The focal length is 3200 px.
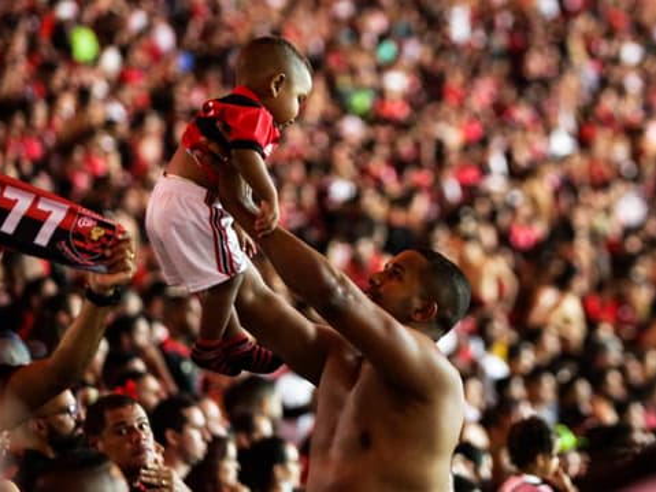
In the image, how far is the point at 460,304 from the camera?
9.23 metres

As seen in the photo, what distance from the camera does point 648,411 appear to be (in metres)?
21.9

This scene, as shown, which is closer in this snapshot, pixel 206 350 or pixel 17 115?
pixel 206 350

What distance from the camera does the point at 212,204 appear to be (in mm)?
8691

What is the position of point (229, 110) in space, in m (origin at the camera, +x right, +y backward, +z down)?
(-0.26, -8.38, -0.35)

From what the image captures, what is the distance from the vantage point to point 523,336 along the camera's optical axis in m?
25.5

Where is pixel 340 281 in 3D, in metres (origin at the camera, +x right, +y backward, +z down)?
(0.03, -8.07, 0.09)

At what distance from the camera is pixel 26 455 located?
10049 mm

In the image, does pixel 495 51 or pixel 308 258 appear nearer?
pixel 308 258

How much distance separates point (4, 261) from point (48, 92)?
27.9 feet

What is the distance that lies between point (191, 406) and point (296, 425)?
4.61 meters

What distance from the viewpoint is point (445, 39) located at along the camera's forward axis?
130 feet

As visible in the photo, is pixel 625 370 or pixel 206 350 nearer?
pixel 206 350

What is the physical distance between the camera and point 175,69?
101 ft

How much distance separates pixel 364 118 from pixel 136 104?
696 cm

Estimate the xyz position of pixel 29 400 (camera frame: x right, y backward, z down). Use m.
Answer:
(-0.78, -8.34, 0.40)

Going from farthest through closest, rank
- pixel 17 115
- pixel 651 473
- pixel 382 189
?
pixel 382 189 → pixel 17 115 → pixel 651 473

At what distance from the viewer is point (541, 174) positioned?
32.3 m

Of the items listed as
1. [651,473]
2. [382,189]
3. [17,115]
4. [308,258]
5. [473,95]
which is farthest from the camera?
[473,95]

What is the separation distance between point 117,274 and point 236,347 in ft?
2.46

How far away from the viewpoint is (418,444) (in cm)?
856

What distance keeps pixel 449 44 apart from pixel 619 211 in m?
6.96

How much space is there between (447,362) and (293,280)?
0.84m
